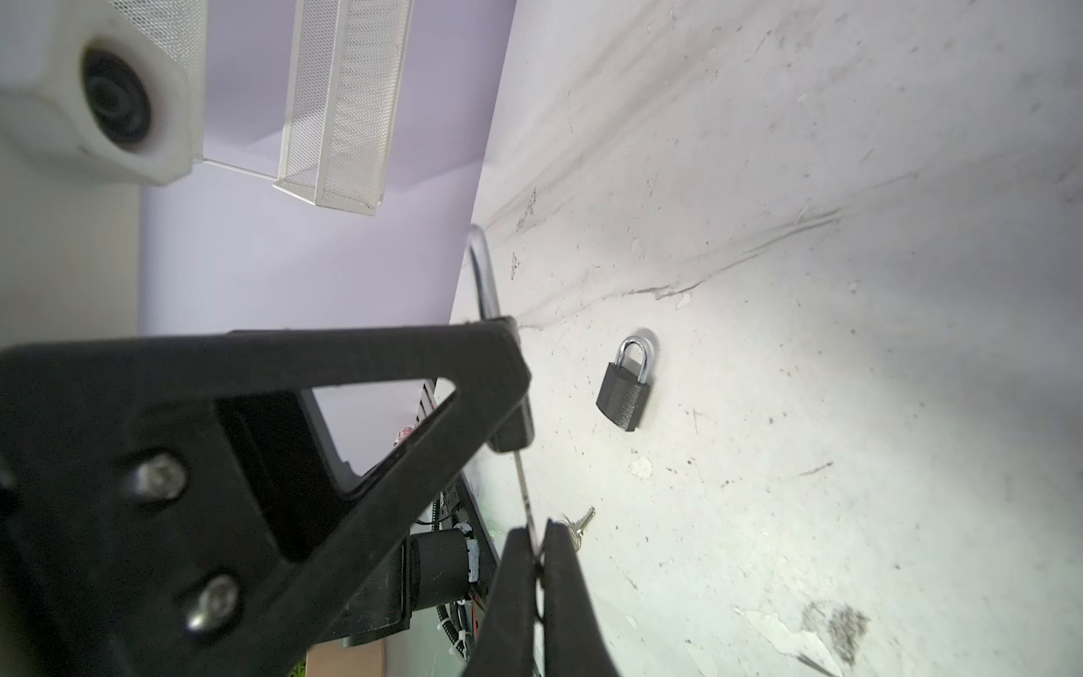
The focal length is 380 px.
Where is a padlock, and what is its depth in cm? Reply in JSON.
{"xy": [626, 388], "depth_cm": 22.5}
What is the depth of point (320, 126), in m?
0.44
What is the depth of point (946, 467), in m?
0.12
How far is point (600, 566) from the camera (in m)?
0.24
